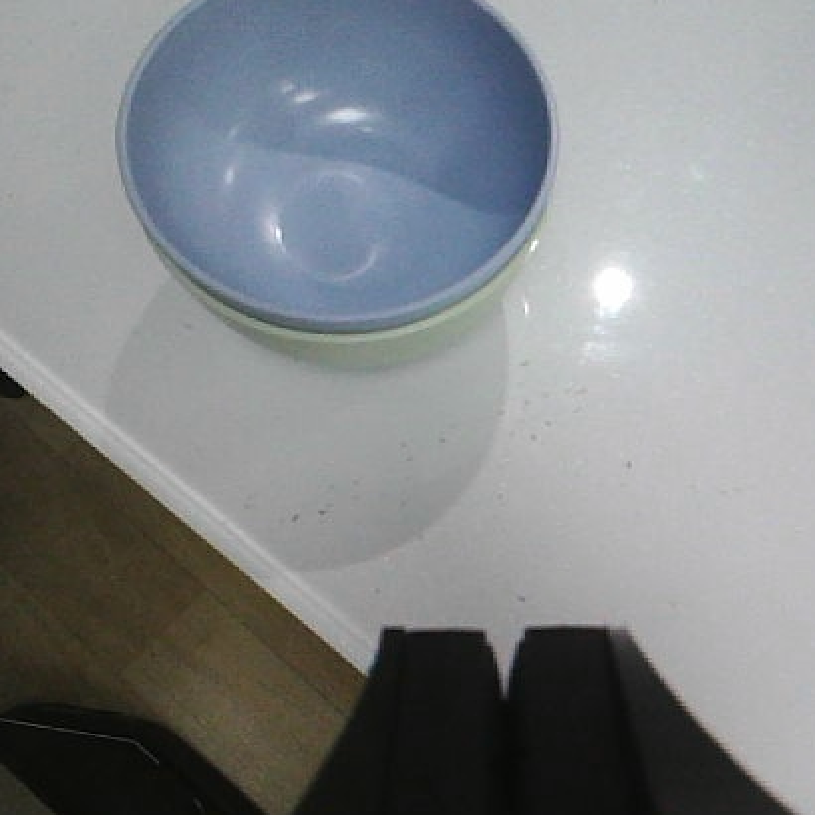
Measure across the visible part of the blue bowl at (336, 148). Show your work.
Actual size ≈ 13.1 cm
Edges: (120, 159), (553, 159)
Size in pixels = 553 - 120 = 433 px
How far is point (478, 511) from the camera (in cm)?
33.3
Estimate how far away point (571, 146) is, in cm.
39.7
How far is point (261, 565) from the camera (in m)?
0.324
